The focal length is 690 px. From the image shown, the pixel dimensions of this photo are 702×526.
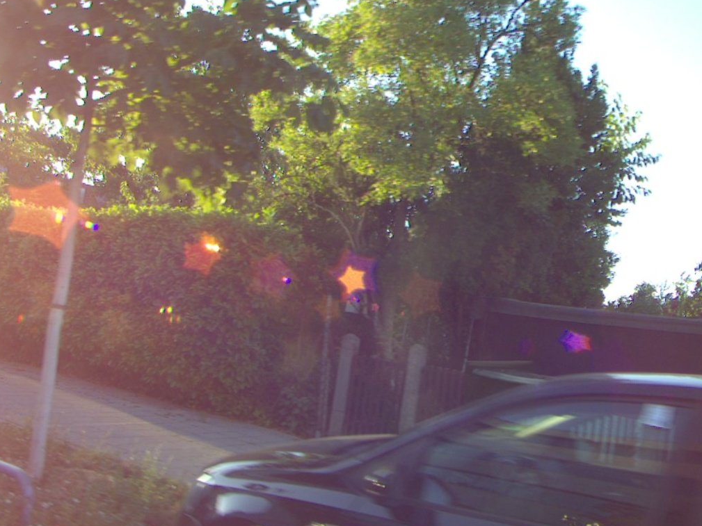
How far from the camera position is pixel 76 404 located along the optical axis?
8827 millimetres

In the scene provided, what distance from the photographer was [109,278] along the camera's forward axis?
10.3m

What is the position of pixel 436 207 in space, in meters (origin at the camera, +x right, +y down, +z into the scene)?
(1.07, -0.66, 8.51)

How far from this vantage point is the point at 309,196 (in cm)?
1095

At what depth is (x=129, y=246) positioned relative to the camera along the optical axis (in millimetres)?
10037

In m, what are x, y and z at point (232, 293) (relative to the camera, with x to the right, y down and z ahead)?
(-1.42, 0.37, 8.65)

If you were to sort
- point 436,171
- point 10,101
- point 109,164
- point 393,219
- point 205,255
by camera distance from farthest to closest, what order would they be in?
point 393,219 → point 205,255 → point 436,171 → point 109,164 → point 10,101

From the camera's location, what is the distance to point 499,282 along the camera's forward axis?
9579mm

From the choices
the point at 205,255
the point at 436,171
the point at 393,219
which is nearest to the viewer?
the point at 436,171

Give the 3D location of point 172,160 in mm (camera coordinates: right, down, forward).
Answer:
(-1122, -619, 4632)

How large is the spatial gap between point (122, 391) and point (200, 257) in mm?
2814

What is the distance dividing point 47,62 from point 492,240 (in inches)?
281

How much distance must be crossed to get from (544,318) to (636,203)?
4.49 metres

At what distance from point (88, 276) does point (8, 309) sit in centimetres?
235

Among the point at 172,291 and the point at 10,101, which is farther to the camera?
the point at 172,291

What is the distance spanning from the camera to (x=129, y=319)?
9.92m

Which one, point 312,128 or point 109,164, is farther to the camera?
point 109,164

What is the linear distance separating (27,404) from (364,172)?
5.05m

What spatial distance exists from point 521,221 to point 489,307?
142 cm

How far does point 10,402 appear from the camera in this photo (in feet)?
27.5

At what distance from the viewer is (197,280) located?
8998 mm

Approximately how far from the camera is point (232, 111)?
4.79 meters
